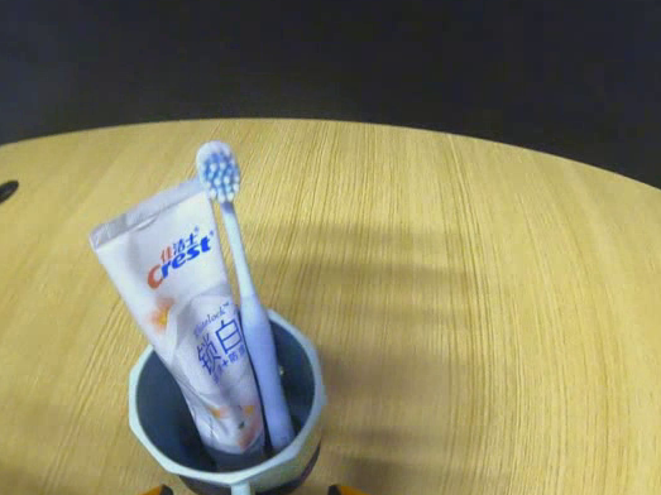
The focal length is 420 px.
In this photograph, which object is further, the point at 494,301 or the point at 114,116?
the point at 114,116

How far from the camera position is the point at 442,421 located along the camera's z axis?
0.591 ft

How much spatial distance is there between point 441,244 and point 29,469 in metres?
0.297

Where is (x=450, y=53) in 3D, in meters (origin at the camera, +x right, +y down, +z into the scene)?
(0.100, -0.174, 0.273)

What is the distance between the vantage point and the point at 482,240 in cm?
26.5

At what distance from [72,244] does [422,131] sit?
12.27 inches

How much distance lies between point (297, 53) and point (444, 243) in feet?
0.663

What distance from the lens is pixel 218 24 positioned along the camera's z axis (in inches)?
10.78

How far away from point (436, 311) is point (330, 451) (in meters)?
0.106

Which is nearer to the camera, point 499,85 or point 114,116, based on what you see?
point 499,85

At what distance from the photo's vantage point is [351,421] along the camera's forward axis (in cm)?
18.0

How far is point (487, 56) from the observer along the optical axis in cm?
26.7

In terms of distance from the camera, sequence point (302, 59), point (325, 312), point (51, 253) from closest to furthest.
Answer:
point (325, 312), point (51, 253), point (302, 59)

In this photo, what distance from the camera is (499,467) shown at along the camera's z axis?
0.162 meters

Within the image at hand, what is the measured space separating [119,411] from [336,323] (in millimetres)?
132

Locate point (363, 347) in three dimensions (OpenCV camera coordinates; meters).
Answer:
(0.018, 0.059, 0.208)

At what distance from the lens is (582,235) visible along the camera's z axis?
10.71 inches

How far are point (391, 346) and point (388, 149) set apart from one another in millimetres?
195

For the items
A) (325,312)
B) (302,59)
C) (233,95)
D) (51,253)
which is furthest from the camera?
(233,95)

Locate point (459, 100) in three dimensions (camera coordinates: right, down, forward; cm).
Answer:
(11.4, -14.5, 31.5)

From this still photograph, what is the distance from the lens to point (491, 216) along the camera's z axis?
281 millimetres

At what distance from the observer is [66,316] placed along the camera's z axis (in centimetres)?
21.8
